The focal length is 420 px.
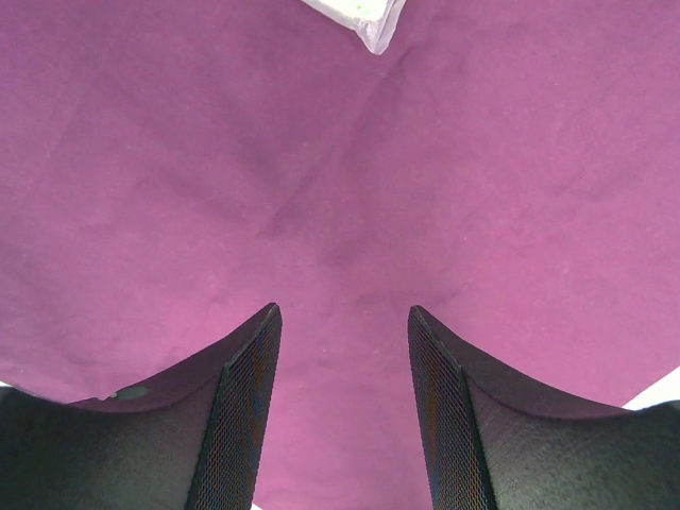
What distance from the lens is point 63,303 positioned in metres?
0.251

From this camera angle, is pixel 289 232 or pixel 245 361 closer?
pixel 245 361

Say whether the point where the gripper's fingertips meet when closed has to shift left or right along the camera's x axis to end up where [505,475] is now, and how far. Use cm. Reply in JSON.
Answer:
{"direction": "right", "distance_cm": 2.5}

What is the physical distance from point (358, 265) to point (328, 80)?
0.106 m

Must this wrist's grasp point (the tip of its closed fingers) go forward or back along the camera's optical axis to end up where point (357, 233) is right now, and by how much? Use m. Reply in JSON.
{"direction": "forward", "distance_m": 0.098}

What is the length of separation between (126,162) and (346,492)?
0.300m

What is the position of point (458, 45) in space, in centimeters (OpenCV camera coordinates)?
(5.6, -10.7, 20.7)

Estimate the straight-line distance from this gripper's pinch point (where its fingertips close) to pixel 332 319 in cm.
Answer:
12.3

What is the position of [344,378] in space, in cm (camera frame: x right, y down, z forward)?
(-0.2, 8.5, 29.2)

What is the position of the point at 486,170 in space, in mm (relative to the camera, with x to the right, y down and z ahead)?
(79, -50, 236)

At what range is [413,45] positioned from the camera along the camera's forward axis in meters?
0.206

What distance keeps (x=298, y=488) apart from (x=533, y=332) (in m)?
0.224

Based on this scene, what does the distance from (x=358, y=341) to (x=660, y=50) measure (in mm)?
236

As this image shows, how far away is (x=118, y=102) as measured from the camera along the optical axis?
20.7cm

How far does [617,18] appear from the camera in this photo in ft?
0.680

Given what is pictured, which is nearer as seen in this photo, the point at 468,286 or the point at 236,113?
the point at 236,113

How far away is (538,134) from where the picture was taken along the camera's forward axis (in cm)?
22.9

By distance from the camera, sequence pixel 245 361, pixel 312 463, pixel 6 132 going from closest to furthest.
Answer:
pixel 245 361 < pixel 6 132 < pixel 312 463

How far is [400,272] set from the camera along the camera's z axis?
0.852 feet

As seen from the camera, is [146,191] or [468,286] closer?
[146,191]

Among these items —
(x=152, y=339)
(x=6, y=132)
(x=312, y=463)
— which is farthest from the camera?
(x=312, y=463)

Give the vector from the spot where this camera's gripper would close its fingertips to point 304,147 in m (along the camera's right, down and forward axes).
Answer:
(-0.022, -0.080, 0.074)

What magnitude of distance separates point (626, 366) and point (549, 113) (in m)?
0.205

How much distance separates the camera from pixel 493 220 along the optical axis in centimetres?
24.9

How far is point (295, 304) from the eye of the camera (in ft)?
0.865

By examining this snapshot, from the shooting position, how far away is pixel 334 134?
0.222 meters

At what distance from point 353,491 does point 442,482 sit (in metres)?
0.283
